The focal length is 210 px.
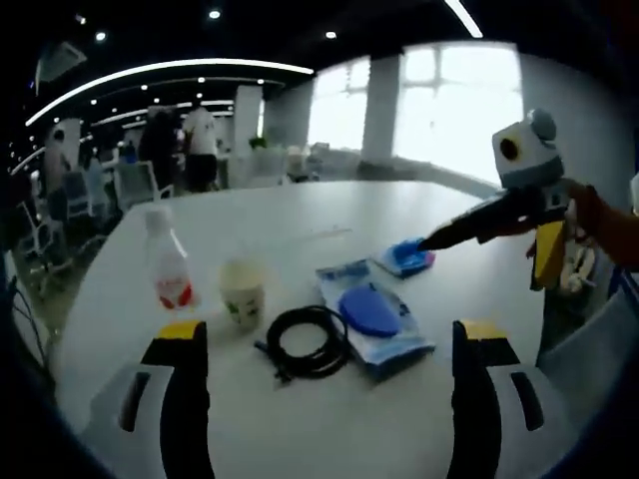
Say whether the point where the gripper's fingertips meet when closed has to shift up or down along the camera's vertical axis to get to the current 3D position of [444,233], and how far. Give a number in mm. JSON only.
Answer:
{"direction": "up", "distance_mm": 52}

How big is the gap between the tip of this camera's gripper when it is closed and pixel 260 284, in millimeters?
131

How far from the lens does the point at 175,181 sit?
1923 millimetres

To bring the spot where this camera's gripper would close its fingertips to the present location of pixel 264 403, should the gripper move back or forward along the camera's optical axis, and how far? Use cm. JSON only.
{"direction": "forward", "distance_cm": 3.5}

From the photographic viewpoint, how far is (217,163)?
2.305m

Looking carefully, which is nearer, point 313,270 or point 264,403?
point 264,403

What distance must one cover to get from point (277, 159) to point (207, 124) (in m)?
1.004

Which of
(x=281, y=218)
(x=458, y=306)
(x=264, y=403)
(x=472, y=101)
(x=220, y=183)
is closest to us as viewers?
(x=264, y=403)

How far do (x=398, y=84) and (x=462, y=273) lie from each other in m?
2.965

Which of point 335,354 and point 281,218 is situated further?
point 281,218

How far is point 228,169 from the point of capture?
101.17 inches

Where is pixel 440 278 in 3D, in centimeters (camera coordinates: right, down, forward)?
(24.0, 9.5, 39.8)

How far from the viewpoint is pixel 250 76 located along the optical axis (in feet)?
12.458

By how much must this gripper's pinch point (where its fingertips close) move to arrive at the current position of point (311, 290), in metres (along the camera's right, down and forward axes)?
(-0.026, 0.044, 0.220)

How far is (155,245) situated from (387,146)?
10.004ft

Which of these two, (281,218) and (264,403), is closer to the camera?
(264,403)

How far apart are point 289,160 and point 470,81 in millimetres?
2790

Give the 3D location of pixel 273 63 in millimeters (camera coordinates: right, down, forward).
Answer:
(-1041, -3244, 2958)

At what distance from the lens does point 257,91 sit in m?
4.413

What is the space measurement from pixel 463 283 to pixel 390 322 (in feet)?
0.764

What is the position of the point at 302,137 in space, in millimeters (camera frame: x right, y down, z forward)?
(-600, -2249, 4544)

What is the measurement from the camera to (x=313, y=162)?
303.7 cm

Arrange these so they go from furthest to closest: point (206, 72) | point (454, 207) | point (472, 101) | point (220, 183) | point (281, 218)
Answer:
1. point (206, 72)
2. point (220, 183)
3. point (472, 101)
4. point (454, 207)
5. point (281, 218)

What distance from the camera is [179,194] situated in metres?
1.989

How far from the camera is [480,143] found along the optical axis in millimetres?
1669

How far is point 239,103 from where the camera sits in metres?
4.306

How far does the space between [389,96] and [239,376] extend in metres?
3.292
